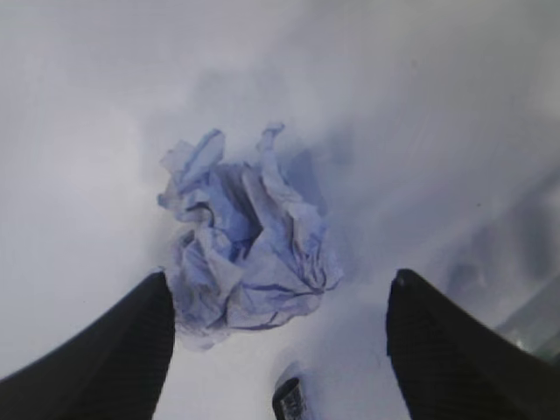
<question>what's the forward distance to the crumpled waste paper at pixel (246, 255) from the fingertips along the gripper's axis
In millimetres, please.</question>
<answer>6</answer>
